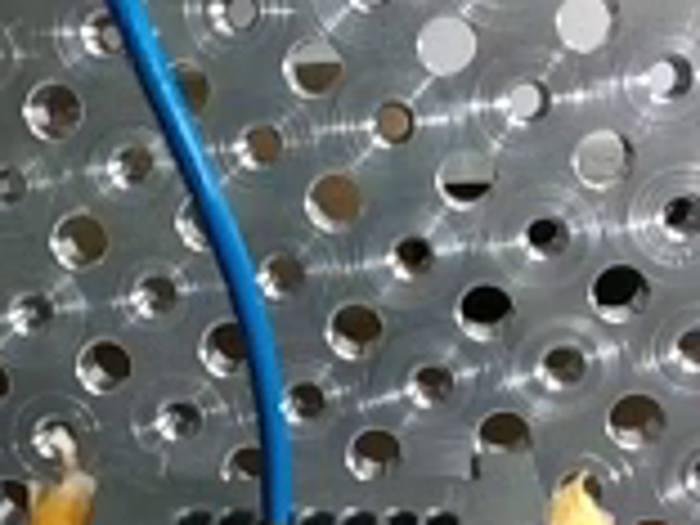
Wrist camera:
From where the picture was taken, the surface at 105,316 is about 20.8 centimeters away.
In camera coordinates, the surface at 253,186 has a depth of 20.4 centimeters.
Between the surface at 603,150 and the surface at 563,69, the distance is 1.4 centimeters.
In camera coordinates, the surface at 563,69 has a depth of 19.9 centimeters.
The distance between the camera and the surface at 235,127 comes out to 20.3 centimeters.
